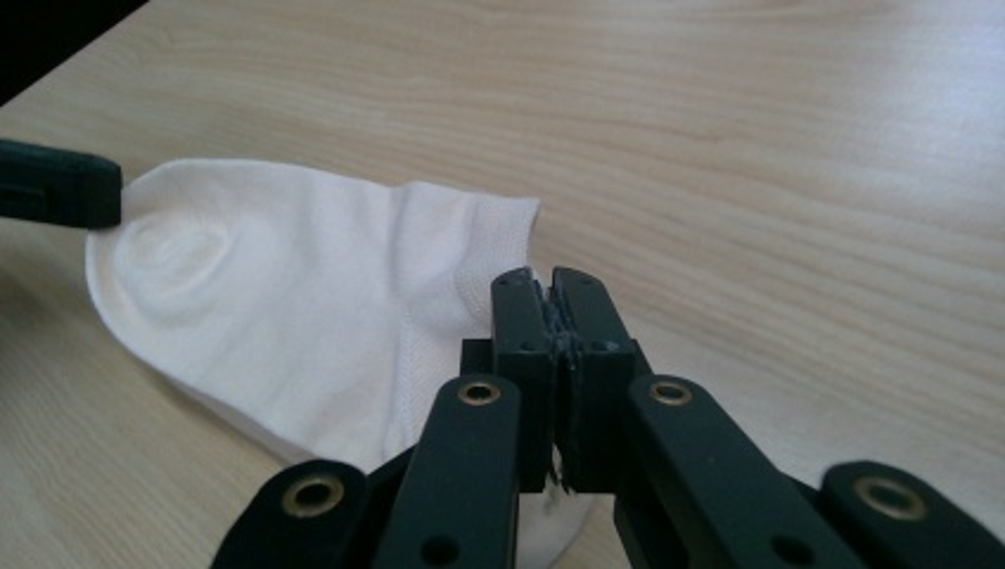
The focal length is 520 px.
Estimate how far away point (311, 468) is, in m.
0.061
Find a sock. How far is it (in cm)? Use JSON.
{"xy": [287, 278], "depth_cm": 18.3}
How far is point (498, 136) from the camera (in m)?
0.224
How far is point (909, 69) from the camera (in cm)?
19.1
